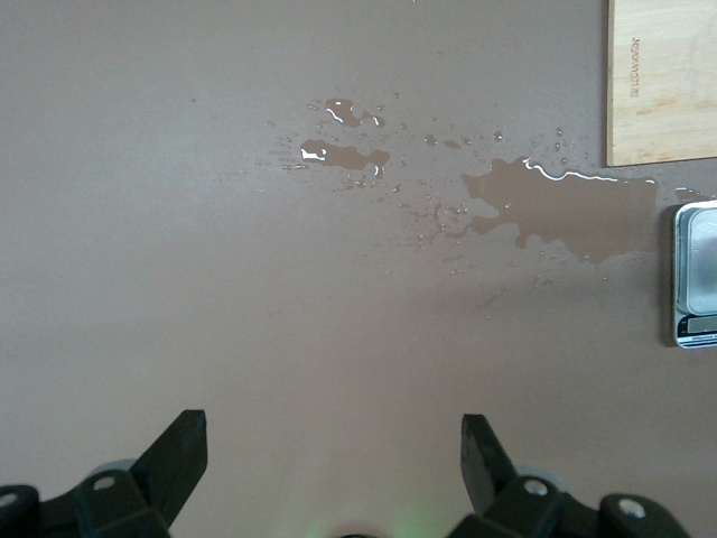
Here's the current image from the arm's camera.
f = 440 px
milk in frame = false
Distance (the surface at (413,450), the surface at (163,267)) (millimeters) = 465
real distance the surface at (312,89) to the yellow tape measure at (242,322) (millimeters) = not visible
